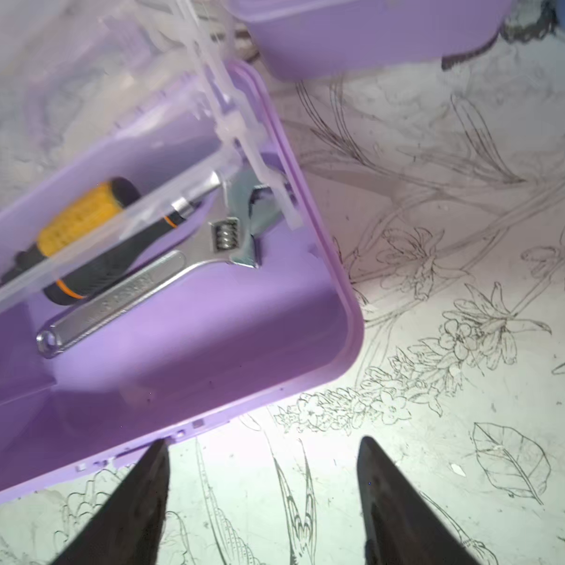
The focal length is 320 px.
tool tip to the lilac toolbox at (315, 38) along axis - 0.15m.
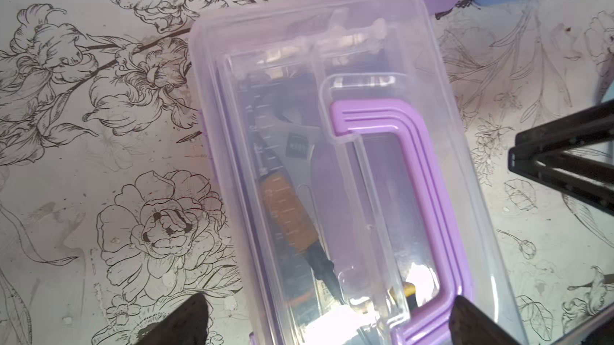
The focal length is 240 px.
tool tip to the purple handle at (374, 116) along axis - 0.06m.
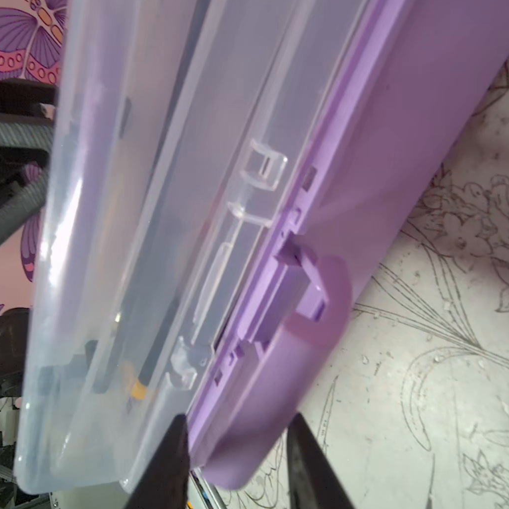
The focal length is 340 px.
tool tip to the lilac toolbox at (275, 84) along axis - 0.02m.
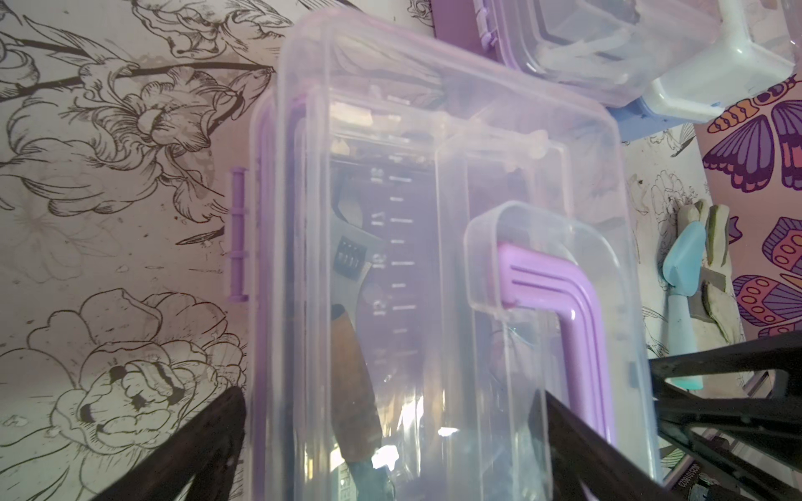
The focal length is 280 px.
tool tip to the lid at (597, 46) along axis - 0.15m.
